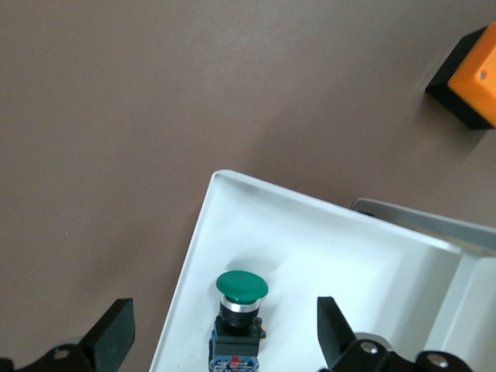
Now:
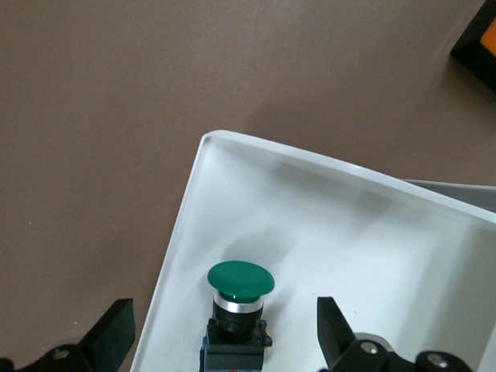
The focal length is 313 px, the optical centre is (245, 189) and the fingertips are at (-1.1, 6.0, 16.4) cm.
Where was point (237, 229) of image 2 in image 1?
[240, 246]
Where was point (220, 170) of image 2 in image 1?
[227, 199]
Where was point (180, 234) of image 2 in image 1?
[194, 249]
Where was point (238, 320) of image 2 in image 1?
[240, 317]
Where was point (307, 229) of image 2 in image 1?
[296, 246]
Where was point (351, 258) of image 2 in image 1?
[332, 269]
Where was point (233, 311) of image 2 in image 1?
[236, 311]
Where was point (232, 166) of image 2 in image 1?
[236, 196]
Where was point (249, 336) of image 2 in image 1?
[248, 330]
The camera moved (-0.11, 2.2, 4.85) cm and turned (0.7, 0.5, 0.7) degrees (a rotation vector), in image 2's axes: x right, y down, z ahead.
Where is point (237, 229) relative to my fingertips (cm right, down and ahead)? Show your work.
Match in image 1: (240, 246)
Lens distortion: small
With the camera's turn undone = (240, 246) rotated by (-0.7, -0.5, -0.7) degrees = (238, 250)
Shift in y = 250 − 229 = 21 px
Pixels from centre = 250 − 189 = 61 px
Depth = (focal length × move down − pixels from centre × move ahead) ÷ shift = (313 × 2.2 − 61 × 4.85) ÷ 21 = (688.6 − 295.85) ÷ 21 = 392.75 ÷ 21 = 18.7 cm
Right of the camera = (x − centre x) × depth ÷ focal length = (237 − 245) × 18.7 ÷ 313 = -0.5 cm
Down from the camera = (y − centre y) × depth ÷ focal length = (229 − 189) × 18.7 ÷ 313 = 2.4 cm
From the fingertips = (right, down, depth) − fingertips = (-0.5, 2.4, 18.7) − (-1.1, 6.0, 16.4) = (0.6, -3.6, 2.3) cm
Between the fingers? no
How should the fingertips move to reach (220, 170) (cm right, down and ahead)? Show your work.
Match in image 1: (227, 199)
Lens distortion: small
With the camera's turn undone = (227, 199) rotated by (-0.7, -0.5, -0.7) degrees = (224, 203)
Shift in y = 203 − 170 = 33 px
Pixels from centre = 203 − 189 = 14 px
Depth = (focal length × move down − pixels from centre × move ahead) ÷ shift = (313 × 2.2 − 14 × 4.85) ÷ 33 = (688.6 − 67.9) ÷ 33 = 620.7 ÷ 33 = 18.8 cm
Right of the camera = (x − centre x) × depth ÷ focal length = (220 − 245) × 18.8 ÷ 313 = -1.5 cm
Down from the camera = (y − centre y) × depth ÷ focal length = (170 − 189) × 18.8 ÷ 313 = -1.1 cm
From the fingertips = (right, down, depth) − fingertips = (-1.5, -1.1, 18.8) − (-1.1, 6.0, 16.4) = (-0.4, -7.1, 2.4) cm
Between the fingers? no
